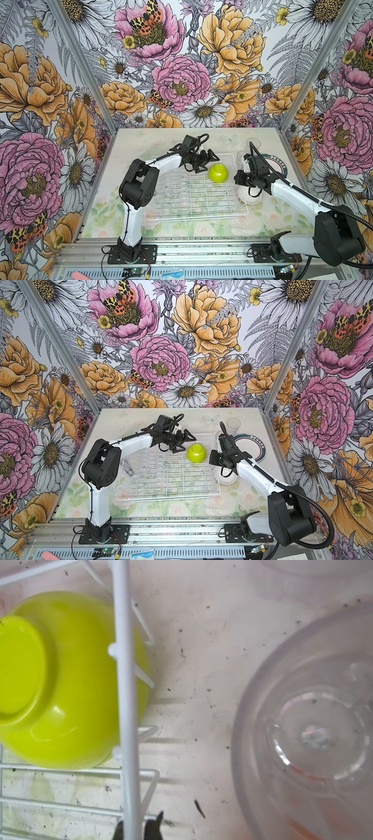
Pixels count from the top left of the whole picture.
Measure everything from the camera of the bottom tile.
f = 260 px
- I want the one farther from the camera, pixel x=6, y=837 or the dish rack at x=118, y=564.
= pixel x=6, y=837
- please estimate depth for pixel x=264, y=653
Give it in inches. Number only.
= 6.7
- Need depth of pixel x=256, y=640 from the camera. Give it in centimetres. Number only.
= 17.1
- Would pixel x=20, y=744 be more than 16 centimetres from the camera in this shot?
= No.
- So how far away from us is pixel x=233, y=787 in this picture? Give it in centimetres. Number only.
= 17.2
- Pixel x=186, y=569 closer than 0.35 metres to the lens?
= Yes.
